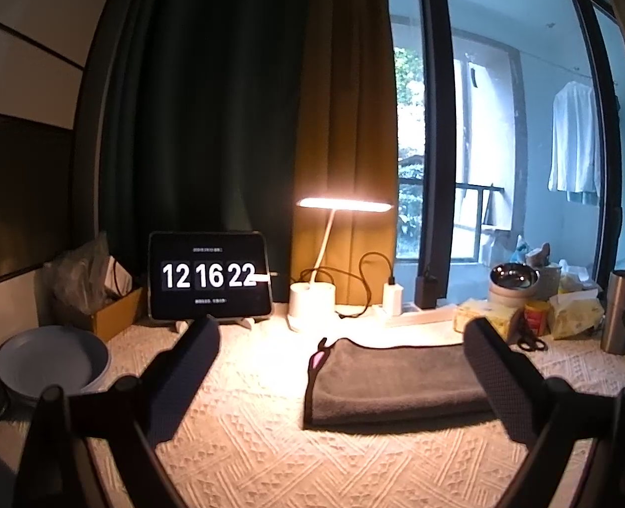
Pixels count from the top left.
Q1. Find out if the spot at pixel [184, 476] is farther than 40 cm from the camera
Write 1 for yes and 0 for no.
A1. 0

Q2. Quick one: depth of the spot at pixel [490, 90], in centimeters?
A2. 199.6 cm

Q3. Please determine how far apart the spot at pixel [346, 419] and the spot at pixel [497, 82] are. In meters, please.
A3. 2.691 m

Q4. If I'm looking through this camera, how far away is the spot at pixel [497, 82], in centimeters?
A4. 188.9 cm

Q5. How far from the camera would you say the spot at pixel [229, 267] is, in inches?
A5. 23.8 in

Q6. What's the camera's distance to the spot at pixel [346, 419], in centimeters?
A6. 31.4 cm

